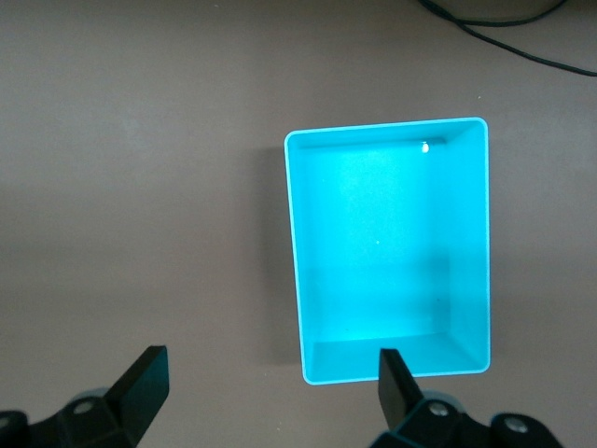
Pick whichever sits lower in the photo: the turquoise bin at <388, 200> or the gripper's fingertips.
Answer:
the gripper's fingertips
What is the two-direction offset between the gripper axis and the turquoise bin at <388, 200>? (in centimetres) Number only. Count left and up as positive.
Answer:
(-14.2, +5.4)
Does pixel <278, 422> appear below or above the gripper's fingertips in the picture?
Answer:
below
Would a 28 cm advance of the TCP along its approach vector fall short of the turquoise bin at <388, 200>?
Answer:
yep
